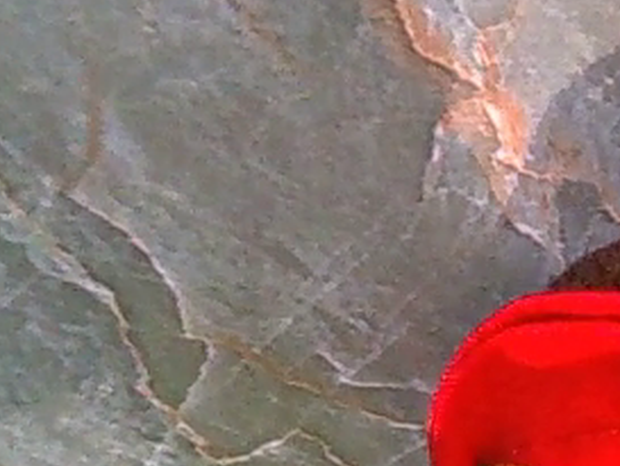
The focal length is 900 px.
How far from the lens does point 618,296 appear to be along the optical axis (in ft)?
0.285

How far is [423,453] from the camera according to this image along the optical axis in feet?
0.319

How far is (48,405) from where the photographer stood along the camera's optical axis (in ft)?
0.289

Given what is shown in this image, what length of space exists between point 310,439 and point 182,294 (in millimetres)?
22

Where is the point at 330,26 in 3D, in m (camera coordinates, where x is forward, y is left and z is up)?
(0.074, -0.002, 0.017)

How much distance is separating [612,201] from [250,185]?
1.39 inches

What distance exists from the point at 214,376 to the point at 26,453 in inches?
0.75

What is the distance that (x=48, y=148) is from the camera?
76 millimetres

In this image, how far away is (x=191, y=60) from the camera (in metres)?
0.074

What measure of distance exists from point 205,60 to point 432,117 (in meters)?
0.020

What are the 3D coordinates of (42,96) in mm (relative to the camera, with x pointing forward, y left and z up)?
(74, 21, 11)

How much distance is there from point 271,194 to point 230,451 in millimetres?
29

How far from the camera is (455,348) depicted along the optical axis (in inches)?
3.59

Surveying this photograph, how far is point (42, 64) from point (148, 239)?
1.7 centimetres

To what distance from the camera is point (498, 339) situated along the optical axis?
0.283 feet

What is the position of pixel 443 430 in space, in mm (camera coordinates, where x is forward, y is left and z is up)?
(88, -13, -20)

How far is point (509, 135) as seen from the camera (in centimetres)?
8.1

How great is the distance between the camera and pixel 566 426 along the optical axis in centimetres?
9.1
